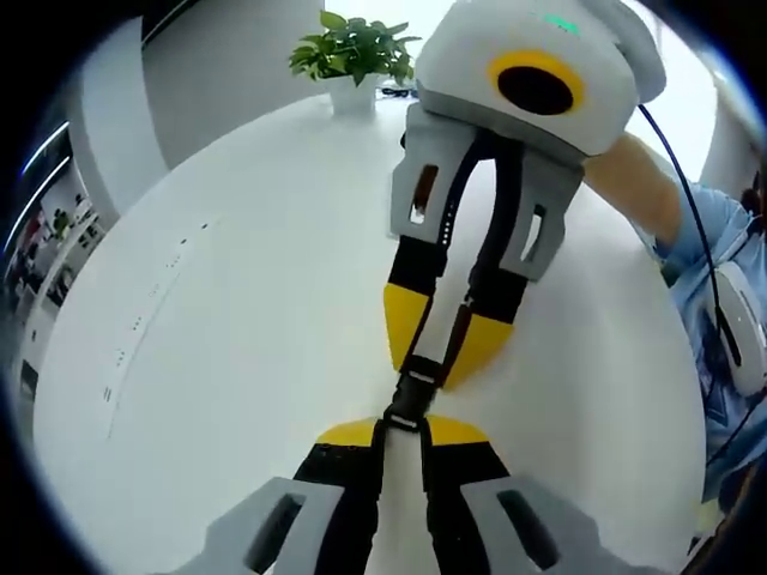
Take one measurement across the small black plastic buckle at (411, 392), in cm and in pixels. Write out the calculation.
True size ≈ 1.9 cm
Edges: (396, 386), (431, 401)
Size in the image = √((431 - 396)² + (401 - 386)²) = 38 px
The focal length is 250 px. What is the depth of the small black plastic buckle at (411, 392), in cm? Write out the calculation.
Distance from the camera = focal length × true size / size in the image = 250 × 1.9 / 38 = 12.5 cm
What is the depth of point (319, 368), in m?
0.138
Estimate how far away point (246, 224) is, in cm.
22.9
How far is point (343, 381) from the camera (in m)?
0.133
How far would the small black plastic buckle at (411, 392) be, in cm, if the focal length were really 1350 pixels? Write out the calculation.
Distance from the camera = focal length × true size / size in the image = 1350 × 1.9 / 38 = 67.5 cm
